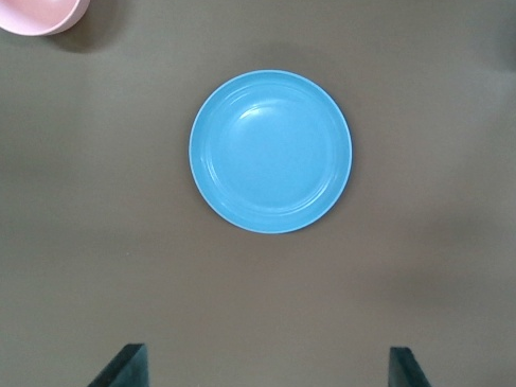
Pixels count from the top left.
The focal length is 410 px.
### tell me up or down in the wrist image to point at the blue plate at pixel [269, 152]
up

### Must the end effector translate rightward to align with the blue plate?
nope

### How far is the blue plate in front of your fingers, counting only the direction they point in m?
0.368 m

